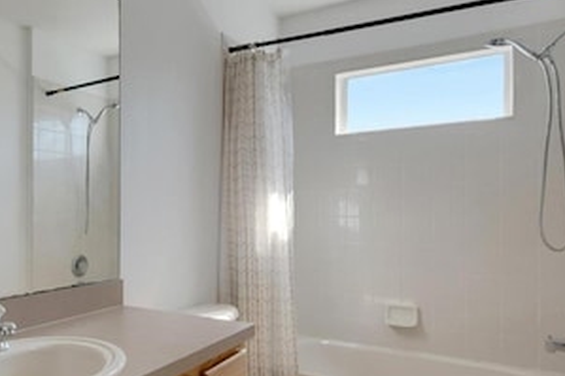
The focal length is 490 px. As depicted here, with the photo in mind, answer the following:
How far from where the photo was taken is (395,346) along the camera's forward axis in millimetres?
3134

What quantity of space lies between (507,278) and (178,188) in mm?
1851

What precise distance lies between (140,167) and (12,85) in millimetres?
684

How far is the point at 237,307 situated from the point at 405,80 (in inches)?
67.5

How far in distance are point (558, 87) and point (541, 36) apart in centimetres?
29

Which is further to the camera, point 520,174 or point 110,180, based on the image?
point 520,174

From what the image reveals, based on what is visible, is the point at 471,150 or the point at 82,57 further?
the point at 471,150

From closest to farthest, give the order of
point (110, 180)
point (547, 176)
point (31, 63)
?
1. point (31, 63)
2. point (110, 180)
3. point (547, 176)

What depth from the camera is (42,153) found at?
4.89ft

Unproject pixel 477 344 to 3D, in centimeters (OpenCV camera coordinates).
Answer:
(100, 87, 299)

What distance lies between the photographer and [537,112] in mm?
2984

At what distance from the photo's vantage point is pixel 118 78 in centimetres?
183

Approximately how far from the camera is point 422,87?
3.18 m

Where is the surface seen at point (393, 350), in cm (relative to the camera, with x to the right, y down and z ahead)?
(60, 96, 309)

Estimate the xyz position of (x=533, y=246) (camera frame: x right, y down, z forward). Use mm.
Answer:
(1235, 315, 2935)

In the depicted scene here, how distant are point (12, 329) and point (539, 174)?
2722 mm

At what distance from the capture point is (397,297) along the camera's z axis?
315cm

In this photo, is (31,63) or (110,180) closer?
(31,63)

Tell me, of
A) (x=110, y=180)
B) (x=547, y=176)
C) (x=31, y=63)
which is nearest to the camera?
(x=31, y=63)

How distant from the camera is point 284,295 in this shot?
100 inches

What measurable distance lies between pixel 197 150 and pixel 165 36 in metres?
0.57

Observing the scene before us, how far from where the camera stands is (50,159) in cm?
152

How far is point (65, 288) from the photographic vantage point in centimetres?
151
